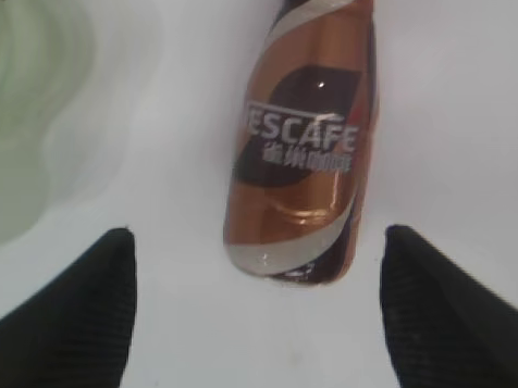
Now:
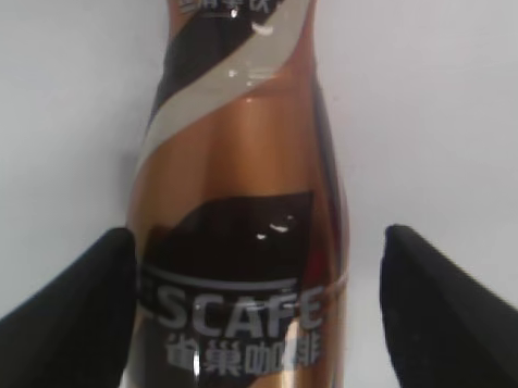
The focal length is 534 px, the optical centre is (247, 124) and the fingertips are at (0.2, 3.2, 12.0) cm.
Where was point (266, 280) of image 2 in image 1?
[326, 114]
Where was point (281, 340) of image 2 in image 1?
[329, 152]
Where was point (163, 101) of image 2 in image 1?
[281, 16]
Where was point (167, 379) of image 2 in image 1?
[260, 170]
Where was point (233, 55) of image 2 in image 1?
out of view
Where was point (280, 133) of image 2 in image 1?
[346, 36]
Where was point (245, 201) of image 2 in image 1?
[321, 69]
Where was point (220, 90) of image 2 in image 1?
[316, 9]
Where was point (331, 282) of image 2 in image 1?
[363, 129]
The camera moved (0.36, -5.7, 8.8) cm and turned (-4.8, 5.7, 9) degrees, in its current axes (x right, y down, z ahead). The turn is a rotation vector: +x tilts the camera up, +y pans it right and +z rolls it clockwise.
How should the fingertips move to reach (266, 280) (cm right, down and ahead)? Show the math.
Same point in image 1: (326, 114)
Lens distortion: small
Corrected for the turn = (326, 114) rotated by (4.8, -5.7, -9) degrees = (267, 61)
Parallax in y = 61 - 280 = -219 px
Pixels from centre = 61 - 124 = -63 px
Depth = (focal length * move down - pixels from centre * move ahead) / parallax = (534 * (-5.7) - (-63) * 8.8) / (-219) = (-3043.8 - (-554.4)) / (-219) = -2489.4 / (-219) = 11.4 cm
Right of the camera = (x - centre x) * depth / focal length = (266 - 247) * 11.4 / 534 = 0.4 cm
Down from the camera = (y - centre y) * depth / focal length = (280 - 124) * 11.4 / 534 = 3.3 cm
Offset = (right, down, depth) - fingertips = (0.4, 3.3, 11.4) - (0.2, 3.2, 12.0) = (0.2, 0.1, -0.6) cm
Between the fingers? yes
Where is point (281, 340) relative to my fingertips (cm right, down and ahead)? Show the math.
Same point in image 1: (329, 152)
Lens distortion: small
Corrected for the turn = (329, 152) rotated by (4.8, -5.7, -9) degrees = (275, 98)
Parallax in y = 98 - 340 = -242 px
Pixels from centre = 98 - 124 = -26 px
Depth = (focal length * move down - pixels from centre * move ahead) / parallax = (534 * (-5.7) - (-26) * 8.8) / (-242) = (-3043.8 - (-228.8)) / (-242) = -2815 / (-242) = 11.6 cm
Right of the camera = (x - centre x) * depth / focal length = (281 - 247) * 11.6 / 534 = 0.7 cm
Down from the camera = (y - centre y) * depth / focal length = (340 - 124) * 11.6 / 534 = 4.7 cm
Offset = (right, down, depth) - fingertips = (0.7, 4.7, 11.6) - (0.2, 3.2, 12.0) = (0.5, 1.5, -0.4) cm
Between the fingers? maybe
